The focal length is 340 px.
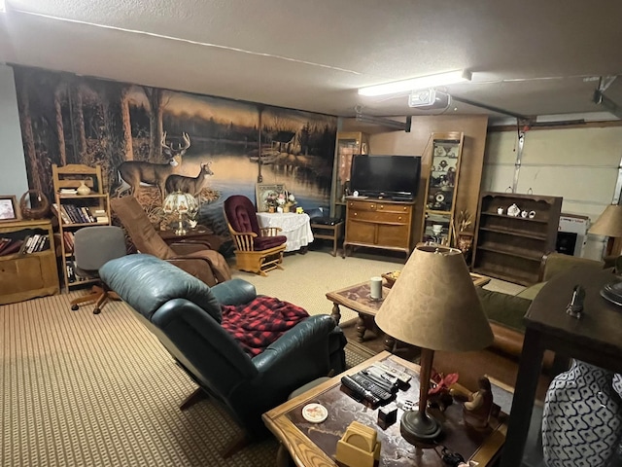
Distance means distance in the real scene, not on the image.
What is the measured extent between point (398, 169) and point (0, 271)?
5063 millimetres

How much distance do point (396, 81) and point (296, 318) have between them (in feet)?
8.29

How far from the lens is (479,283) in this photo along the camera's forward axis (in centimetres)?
308

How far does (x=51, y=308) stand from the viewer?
132 inches

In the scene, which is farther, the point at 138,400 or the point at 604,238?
the point at 604,238

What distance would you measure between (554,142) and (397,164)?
2.18 meters

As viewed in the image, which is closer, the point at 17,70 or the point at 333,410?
the point at 333,410

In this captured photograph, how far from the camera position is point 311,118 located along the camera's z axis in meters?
5.82

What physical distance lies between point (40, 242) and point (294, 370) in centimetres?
326

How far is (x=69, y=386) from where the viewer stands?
225cm

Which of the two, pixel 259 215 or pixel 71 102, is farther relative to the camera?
pixel 259 215

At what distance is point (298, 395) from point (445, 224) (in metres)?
4.54

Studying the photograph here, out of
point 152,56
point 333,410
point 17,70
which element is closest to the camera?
point 333,410

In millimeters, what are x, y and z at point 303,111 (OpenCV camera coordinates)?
(-122, -2040, 5703)

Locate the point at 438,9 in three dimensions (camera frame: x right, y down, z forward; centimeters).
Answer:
(68, -119, 181)

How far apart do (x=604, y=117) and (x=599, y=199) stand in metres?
1.08

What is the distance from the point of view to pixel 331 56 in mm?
2664

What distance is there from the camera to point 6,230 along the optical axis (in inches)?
131

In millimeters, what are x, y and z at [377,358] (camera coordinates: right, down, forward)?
(340, 638, 1743)

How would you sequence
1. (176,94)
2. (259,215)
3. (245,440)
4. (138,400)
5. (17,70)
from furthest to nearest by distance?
(259,215), (176,94), (17,70), (138,400), (245,440)

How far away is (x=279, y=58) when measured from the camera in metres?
2.78

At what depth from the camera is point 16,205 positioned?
351cm

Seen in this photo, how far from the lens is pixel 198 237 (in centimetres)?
410
